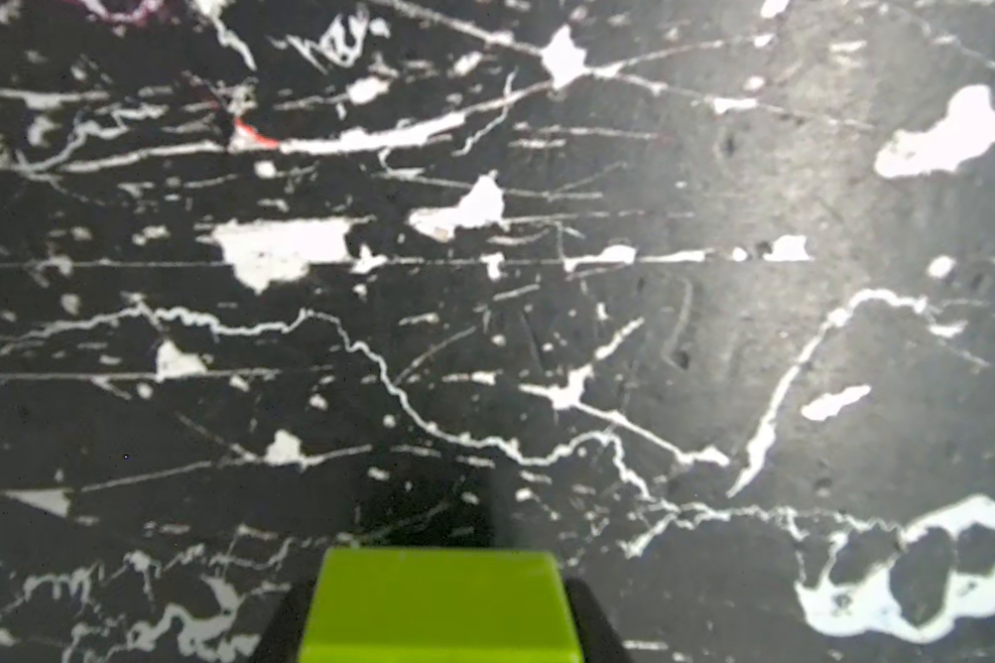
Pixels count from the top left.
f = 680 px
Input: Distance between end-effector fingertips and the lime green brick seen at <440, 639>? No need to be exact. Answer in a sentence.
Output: From the fingertips, the distance to the lime green brick seen at <440, 639> comes to 2 cm.
